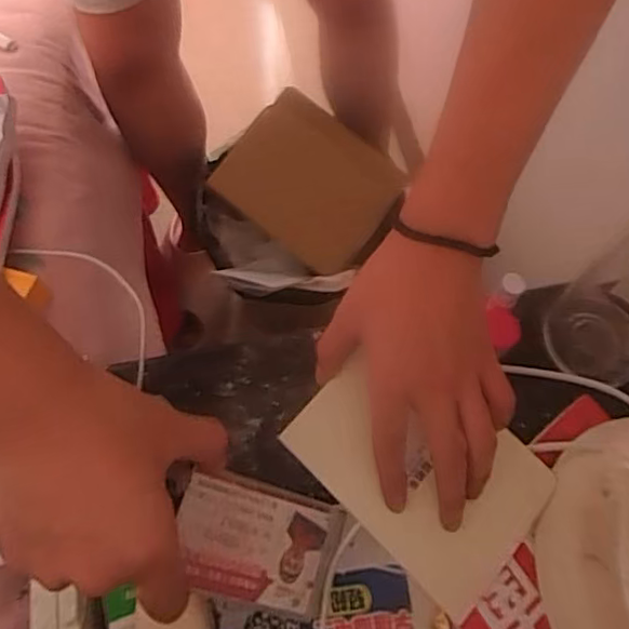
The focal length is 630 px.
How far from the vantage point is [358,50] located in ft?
1.994

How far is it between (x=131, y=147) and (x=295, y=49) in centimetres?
149.1

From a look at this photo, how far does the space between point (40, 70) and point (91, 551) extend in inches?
18.11

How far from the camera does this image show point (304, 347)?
0.485 meters

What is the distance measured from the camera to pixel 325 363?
1.330 ft

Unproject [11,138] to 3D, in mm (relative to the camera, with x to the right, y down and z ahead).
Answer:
(-243, -144, 483)

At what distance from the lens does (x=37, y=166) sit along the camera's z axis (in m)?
0.513

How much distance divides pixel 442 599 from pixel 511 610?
0.133ft

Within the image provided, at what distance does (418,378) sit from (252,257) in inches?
17.76

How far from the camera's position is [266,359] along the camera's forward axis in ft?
1.574

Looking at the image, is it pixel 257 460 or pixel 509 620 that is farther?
pixel 257 460

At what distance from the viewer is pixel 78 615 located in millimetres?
383

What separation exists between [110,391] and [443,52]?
26.08 inches

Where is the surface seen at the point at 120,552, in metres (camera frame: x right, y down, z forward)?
(-0.079, 0.093, 0.282)

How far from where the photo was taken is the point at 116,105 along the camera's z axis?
2.092 feet

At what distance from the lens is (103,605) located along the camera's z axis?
405 millimetres

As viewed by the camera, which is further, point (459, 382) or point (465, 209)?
point (459, 382)

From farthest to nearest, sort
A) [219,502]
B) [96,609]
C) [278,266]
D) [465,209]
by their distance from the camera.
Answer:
[278,266] → [96,609] → [219,502] → [465,209]

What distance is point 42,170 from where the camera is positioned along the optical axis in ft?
1.689

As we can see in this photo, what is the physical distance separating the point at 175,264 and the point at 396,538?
0.628 metres

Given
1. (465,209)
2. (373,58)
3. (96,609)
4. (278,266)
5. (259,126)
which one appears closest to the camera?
(465,209)

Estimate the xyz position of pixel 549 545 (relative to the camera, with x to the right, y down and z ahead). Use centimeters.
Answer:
(14.1, 13.1, 41.2)

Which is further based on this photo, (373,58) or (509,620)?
(373,58)
